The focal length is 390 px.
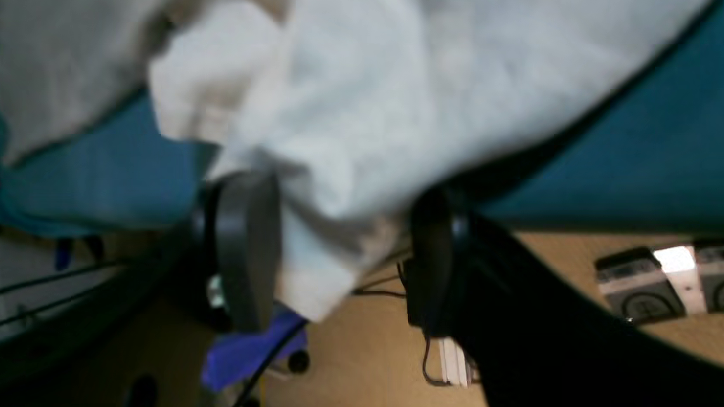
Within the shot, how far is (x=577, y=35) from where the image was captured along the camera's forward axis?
0.10 meters

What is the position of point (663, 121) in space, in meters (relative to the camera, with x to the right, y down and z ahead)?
(0.070, -0.019, 0.093)

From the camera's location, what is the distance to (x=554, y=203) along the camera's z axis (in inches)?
4.30

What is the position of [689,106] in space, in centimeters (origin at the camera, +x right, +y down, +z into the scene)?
(7.4, -2.2, 9.1)

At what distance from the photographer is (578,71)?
0.10 m

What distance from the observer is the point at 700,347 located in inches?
25.87

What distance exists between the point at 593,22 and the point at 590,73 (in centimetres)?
1.2

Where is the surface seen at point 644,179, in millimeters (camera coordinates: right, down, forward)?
(69, -6, 97)

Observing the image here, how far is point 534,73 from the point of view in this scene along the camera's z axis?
10.0 centimetres

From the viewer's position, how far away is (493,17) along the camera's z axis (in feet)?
0.34

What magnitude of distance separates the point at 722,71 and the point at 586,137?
2.8cm

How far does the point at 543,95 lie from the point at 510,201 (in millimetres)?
29

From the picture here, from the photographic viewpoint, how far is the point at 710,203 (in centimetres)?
9.2

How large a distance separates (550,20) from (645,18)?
20 mm

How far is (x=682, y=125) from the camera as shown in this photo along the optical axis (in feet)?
0.30

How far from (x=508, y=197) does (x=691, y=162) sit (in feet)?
0.13

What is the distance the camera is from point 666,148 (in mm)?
94
